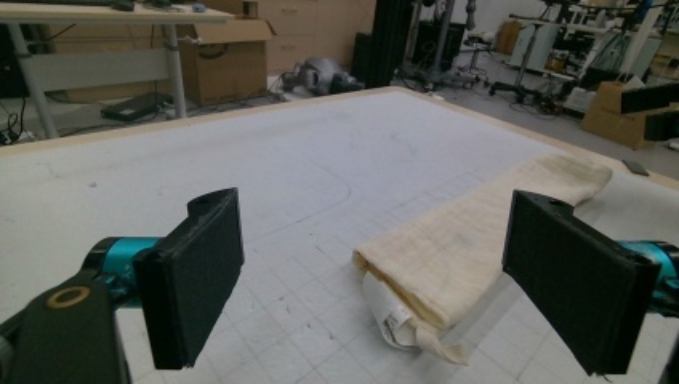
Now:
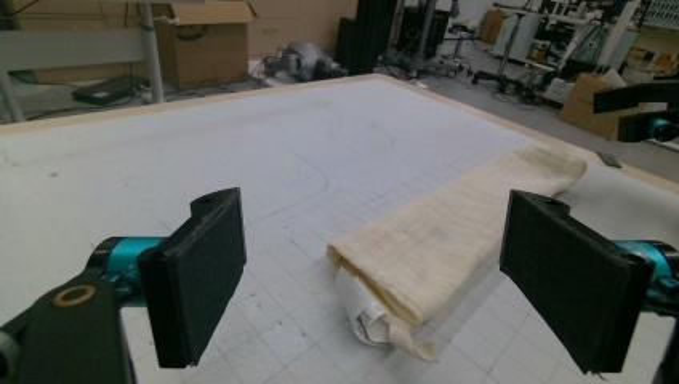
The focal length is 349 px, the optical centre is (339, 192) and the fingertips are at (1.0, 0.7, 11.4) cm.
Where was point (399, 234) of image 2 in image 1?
[423, 240]
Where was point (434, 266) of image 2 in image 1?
[459, 272]
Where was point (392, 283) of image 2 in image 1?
[418, 288]
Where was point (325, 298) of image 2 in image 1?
[352, 302]
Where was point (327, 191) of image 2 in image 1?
[350, 199]
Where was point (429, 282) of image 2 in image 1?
[455, 287]
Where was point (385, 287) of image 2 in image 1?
[411, 291]
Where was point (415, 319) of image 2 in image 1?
[442, 323]
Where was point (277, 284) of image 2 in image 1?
[305, 288]
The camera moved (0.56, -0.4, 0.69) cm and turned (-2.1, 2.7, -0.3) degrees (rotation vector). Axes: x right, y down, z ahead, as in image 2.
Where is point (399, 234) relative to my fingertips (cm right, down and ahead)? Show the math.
In image 1: (423, 240)
Lens distortion: small
With the camera's turn undone = (423, 240) rotated by (2.1, -2.7, 0.3) degrees = (405, 227)
Parallax in y = 227 - 234 = -7 px, too small to triangulate
Depth by eye ≈ 24.2 cm
Right of the camera = (x - centre x) · depth / focal length = (399 - 339) · 24.2 / 349 = 4.2 cm
Down from the camera = (y - centre y) · depth / focal length = (234 - 192) · 24.2 / 349 = 2.9 cm
Offset = (right, down, depth) - fingertips = (4.2, 2.9, 24.2) - (1.0, 0.7, 11.4) = (3.2, 2.2, 12.8) cm
Between the fingers? no
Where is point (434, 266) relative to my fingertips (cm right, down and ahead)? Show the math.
In image 1: (459, 272)
Lens distortion: small
With the camera's turn undone = (459, 272) rotated by (2.1, -2.7, 0.3) degrees = (440, 258)
Parallax in y = 258 - 266 = -8 px, too small to triangulate
Depth by eye ≈ 22.6 cm
Right of the camera = (x - centre x) · depth / focal length = (434 - 339) · 22.6 / 349 = 6.2 cm
Down from the camera = (y - centre y) · depth / focal length = (266 - 192) · 22.6 / 349 = 4.8 cm
Offset = (right, down, depth) - fingertips = (6.2, 4.8, 22.6) - (1.0, 0.7, 11.4) = (5.2, 4.1, 11.2) cm
Between the fingers? no
